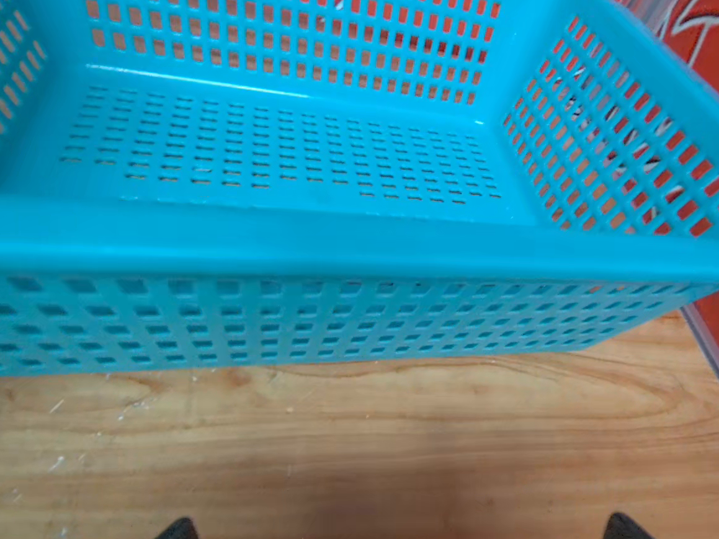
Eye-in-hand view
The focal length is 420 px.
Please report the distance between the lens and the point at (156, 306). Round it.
12 cm.

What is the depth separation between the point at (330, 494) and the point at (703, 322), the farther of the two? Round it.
15 cm.

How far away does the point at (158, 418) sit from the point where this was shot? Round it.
16 cm.

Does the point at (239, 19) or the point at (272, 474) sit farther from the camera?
The point at (239, 19).

